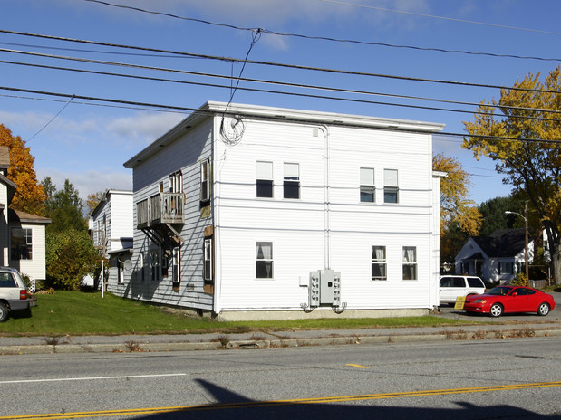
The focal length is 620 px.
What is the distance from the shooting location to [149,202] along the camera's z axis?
2845cm

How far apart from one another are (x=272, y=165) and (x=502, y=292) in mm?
12688

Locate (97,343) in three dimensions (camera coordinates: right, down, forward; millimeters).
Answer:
(-4599, 3358, 15551)

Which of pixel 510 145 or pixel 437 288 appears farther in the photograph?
pixel 510 145

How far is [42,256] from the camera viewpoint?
32.4 metres

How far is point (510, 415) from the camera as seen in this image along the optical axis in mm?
7881

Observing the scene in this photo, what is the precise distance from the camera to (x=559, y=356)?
14200 mm

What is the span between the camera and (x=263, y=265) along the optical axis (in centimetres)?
2395

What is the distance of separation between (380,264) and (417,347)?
30.4 feet

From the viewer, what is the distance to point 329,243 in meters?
25.0

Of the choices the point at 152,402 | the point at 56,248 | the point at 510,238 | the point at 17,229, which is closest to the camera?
the point at 152,402

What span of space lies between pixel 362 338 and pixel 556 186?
132 ft

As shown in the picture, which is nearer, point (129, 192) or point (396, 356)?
point (396, 356)

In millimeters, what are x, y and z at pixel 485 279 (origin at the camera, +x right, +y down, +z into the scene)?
(24723, 8368, 74769)

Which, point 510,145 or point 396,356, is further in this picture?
point 510,145

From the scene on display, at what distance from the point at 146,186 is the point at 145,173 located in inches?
32.0

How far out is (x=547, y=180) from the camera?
52705mm

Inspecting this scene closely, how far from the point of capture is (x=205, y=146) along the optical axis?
24.7 meters

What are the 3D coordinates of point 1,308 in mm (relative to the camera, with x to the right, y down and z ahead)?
(-8579, 3022, 19025)

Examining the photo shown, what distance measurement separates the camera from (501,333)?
20.0 meters

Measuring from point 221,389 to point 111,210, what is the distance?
36631 millimetres

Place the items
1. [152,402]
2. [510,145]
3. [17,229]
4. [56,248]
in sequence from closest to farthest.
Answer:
[152,402] → [17,229] → [56,248] → [510,145]

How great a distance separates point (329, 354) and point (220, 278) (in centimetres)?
900
